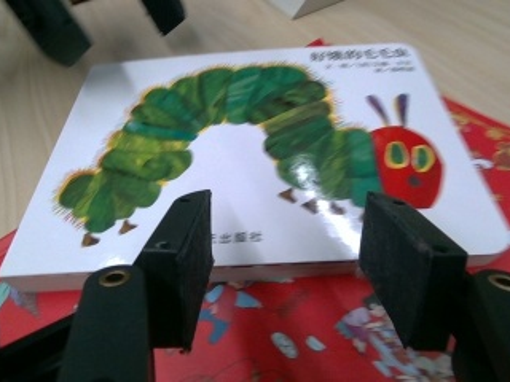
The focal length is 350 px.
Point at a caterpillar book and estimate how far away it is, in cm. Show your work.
Pixel: (251, 159)
Edge pixels: (41, 177), (468, 153)
Size in pixels = √((468 − 41)² + (177 − 153)²) = 428 px
Real size ≈ 18.0 cm
Distance from the camera = focal length × real size / size in pixels = 350 × 18.0 / 428 = 14.7 cm
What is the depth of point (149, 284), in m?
0.068
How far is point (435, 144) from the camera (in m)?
0.142
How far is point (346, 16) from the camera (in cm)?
24.6
